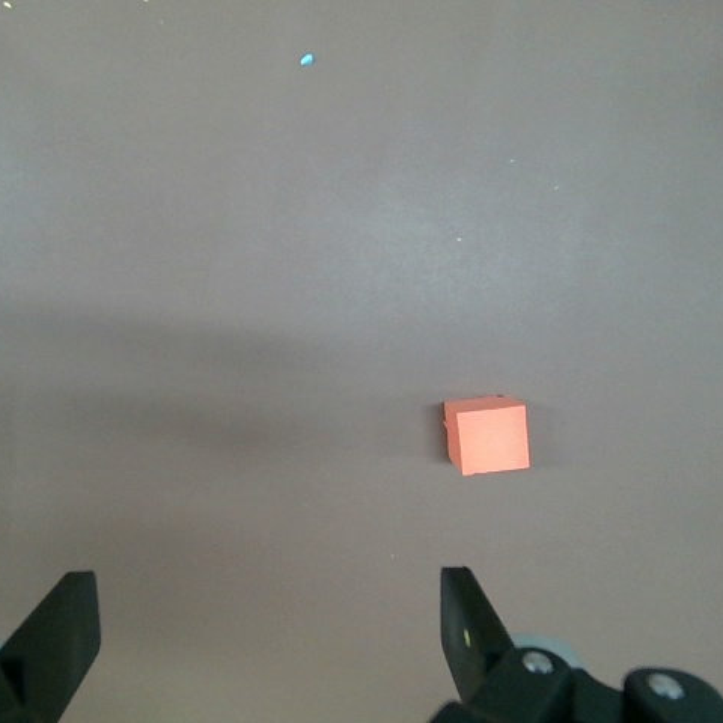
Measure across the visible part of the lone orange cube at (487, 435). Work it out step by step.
Real size ≈ 7.0 cm
Opposite edges: (483, 396), (491, 471)
Size in pixels = √((491 − 483)² + (471 − 396)²) = 75 px
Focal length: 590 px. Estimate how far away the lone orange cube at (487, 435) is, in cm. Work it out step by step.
Distance = focal length × real size ÷ size in pixels = 590 × 7.0 ÷ 75 = 55.1 cm
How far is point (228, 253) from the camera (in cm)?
56.7
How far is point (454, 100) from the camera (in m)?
0.538
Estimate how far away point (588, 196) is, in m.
0.543
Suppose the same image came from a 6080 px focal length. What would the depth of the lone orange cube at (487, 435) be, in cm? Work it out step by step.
Distance = focal length × real size ÷ size in pixels = 6080 × 7.0 ÷ 75 = 567.5 cm
